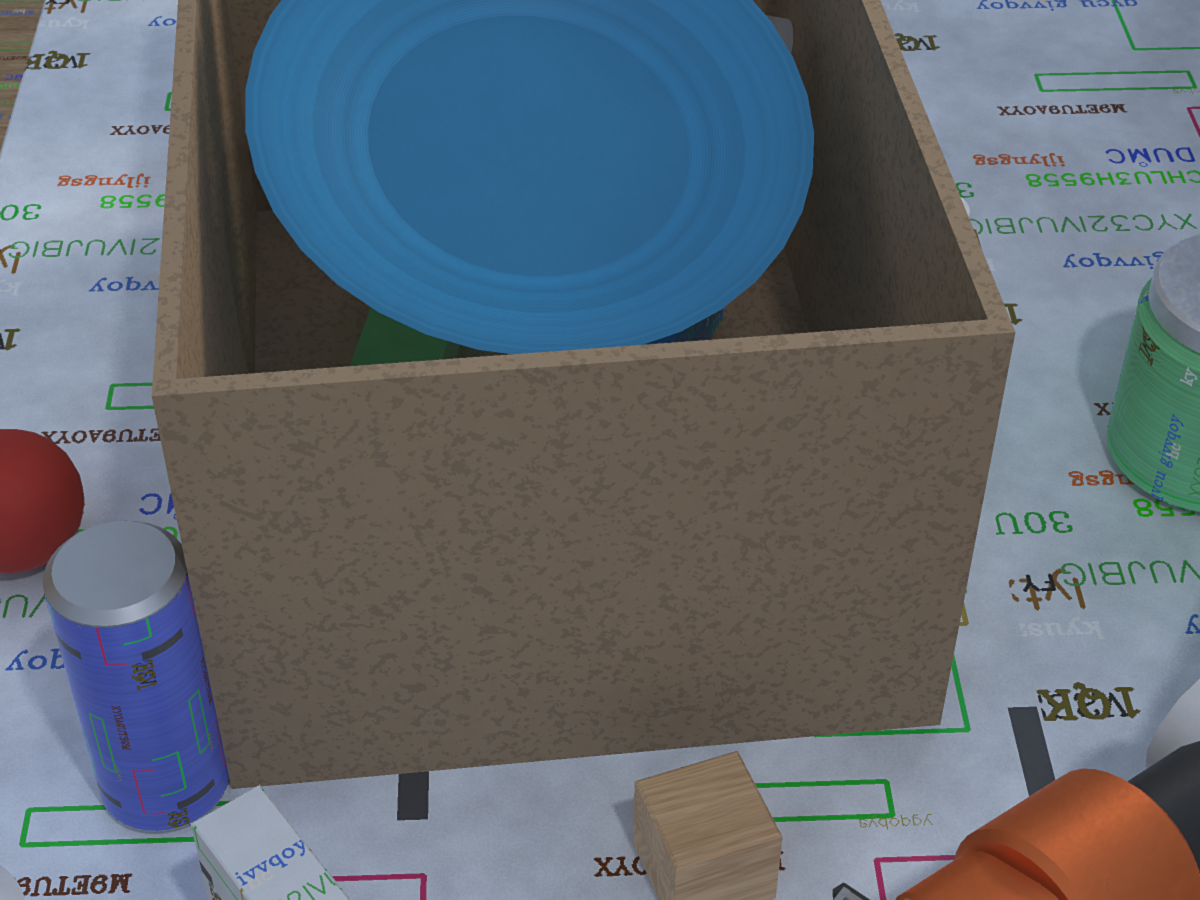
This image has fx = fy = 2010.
Question: Give me the range from the camera to the plate at (532,160).
Options: 58.3 centimeters | 39.8 centimeters | 27.1 centimeters | 85.6 centimeters
Answer: 85.6 centimeters

Question: How far into the scene is the can at (138,673), counting from the camera?
Options: 296.0 centimeters | 37.6 centimeters | 148.7 centimeters | 74.7 centimeters
Answer: 74.7 centimeters

Question: What is the direct line distance between the plate at (532,160) and the point at (343,299)?
Options: 23.4 centimeters | 15.2 centimeters
Answer: 23.4 centimeters

Question: Would you say the point at (728,35) or the block at (706,833) is farther from the camera?
Options: the block at (706,833) | the point at (728,35)
Answer: the point at (728,35)

Question: distance from the point at (880,623) to the block at (706,833)?
Options: 11.3 centimeters | 5.9 centimeters | 42.1 centimeters | 21.9 centimeters
Answer: 11.3 centimeters

Question: dist the can at (138,673) to the point at (132,71)?
Options: 92.1 centimeters | 57.7 centimeters
Answer: 57.7 centimeters

Question: What's the range from the camera to the point at (343,299)?
Options: 106.0 centimeters | 55.3 centimeters
Answer: 106.0 centimeters

Question: Need depth of the point at (880,623) from the camera.
Options: 57.7 centimeters | 80.9 centimeters | 41.2 centimeters | 113.4 centimeters
Answer: 80.9 centimeters

